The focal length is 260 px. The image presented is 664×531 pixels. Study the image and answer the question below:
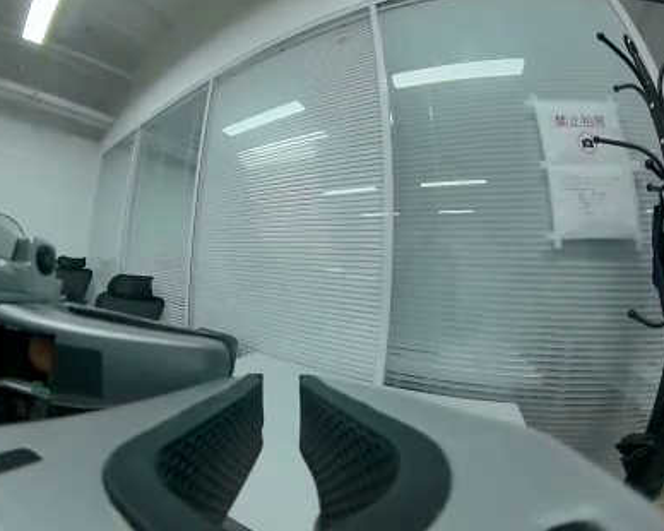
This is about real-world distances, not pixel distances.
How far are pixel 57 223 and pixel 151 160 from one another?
1.742m

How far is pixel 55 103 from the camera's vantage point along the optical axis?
142.9 cm

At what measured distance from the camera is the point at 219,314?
1.227 meters

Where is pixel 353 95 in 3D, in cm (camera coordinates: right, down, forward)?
(11.6, -72.0, 97.6)

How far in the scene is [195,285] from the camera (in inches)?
51.89

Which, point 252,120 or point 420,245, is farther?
point 252,120

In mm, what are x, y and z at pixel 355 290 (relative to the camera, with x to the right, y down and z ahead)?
(85, 91, 953)

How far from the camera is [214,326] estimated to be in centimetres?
124.3

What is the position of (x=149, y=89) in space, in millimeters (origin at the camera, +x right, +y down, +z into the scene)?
(-1772, -1783, 1819)

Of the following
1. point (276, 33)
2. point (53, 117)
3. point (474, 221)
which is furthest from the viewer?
point (53, 117)

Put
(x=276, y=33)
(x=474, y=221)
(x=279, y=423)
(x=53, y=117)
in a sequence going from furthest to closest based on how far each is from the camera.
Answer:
(x=53, y=117), (x=276, y=33), (x=474, y=221), (x=279, y=423)

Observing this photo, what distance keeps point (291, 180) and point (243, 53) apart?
1037 millimetres

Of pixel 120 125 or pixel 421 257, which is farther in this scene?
pixel 120 125

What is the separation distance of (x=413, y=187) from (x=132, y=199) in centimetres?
224.0

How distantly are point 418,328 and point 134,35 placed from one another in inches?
151.39

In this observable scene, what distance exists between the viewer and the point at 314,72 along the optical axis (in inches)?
41.58

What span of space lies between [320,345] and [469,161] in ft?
2.789

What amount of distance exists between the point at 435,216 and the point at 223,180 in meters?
1.070

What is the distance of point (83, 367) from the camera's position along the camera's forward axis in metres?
0.056

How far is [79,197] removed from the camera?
84.06 inches

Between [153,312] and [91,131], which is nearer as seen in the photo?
[153,312]

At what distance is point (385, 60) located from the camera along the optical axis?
91.6 centimetres

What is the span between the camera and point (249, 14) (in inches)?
50.01
